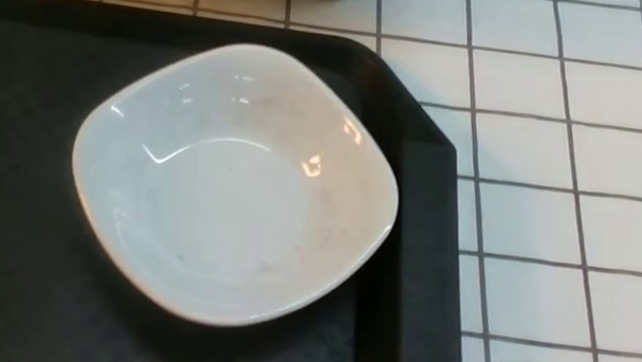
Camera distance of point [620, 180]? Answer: 49.0 centimetres
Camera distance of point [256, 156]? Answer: 45.3 centimetres
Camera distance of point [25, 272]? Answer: 40.5 centimetres
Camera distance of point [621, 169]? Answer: 49.3 centimetres
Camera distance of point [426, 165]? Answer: 43.8 centimetres
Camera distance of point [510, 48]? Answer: 52.0 centimetres
